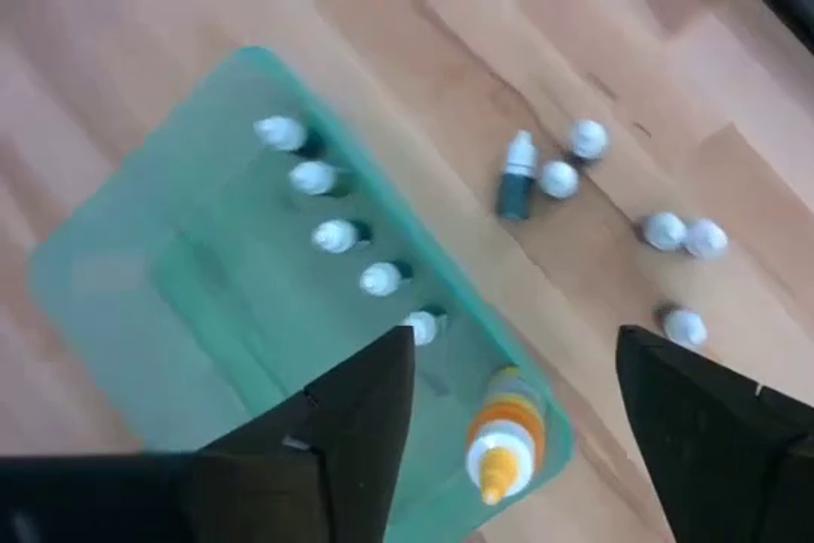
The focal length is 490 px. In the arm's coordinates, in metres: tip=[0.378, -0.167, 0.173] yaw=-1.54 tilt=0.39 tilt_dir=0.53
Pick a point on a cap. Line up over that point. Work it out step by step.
Cap: pixel (704, 243)
Going straight down, the gripper lands at: (557, 294)
Gap right in the picture ≈ 0.070 m
Gap up in the picture ≈ 0.029 m
Picture right, in the arm's axes = (cos(yaw), sin(yaw)) = (cos(-1.54), sin(-1.54)) = (0.031, -1.000)
Picture up, in the arm's axes = (-sin(yaw), cos(yaw)) = (1.000, 0.031)
Move = gap right * picture right + gap up * picture up = 0.070 * (0.031, -1.000) + 0.029 * (1.000, 0.031) = (0.031, -0.069) m
New position = tip + move = (0.378, -0.167) + (0.031, -0.069) = (0.409, -0.236) m
Distance to move = sqrt(0.031^2 + (-0.069)^2) = 0.076 m
Lined up before moving (within 0.02 m)? 0.076 >= 0.02, so no
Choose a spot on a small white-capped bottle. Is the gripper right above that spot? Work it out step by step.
Small white-capped bottle: pixel (339, 234)
Going straight down, the gripper lands at: (557, 294)
Gap right in the picture ≈ -0.113 m
Gap up in the picture ≈ 0.033 m
Picture right, in the arm's axes = (cos(yaw), sin(yaw)) = (cos(-1.54), sin(-1.54)) = (0.031, -1.000)
Picture up, in the arm's axes = (-sin(yaw), cos(yaw)) = (1.000, 0.031)
Move = gap right * picture right + gap up * picture up = -0.113 * (0.031, -1.000) + 0.033 * (1.000, 0.031) = (0.029, 0.114) m
New position = tip + move = (0.378, -0.167) + (0.029, 0.114) = (0.407, -0.053) m
Distance to move = sqrt(0.029^2 + 0.114^2) = 0.118 m
Lined up (within 0.02 m)? 0.118 >= 0.02, so no
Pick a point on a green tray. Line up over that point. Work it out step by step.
Green tray: pixel (205, 311)
Going straight down, the gripper lands at: (557, 294)
Gap right in the picture ≈ -0.228 m
Gap up in the picture ≈ -0.014 m
Picture right, in the arm's axes = (cos(yaw), sin(yaw)) = (cos(-1.54), sin(-1.54)) = (0.031, -1.000)
Picture up, in the arm's axes = (-sin(yaw), cos(yaw)) = (1.000, 0.031)
Move = gap right * picture right + gap up * picture up = -0.228 * (0.031, -1.000) + (-0.014) * (1.000, 0.031) = (-0.021, 0.228) m
New position = tip + move = (0.378, -0.167) + (-0.021, 0.228) = (0.357, 0.061) m
Distance to move = sqrt((-0.021)^2 + 0.228^2) = 0.229 m
Lined up before moving (within 0.02 m)? 0.229 >= 0.02, so no
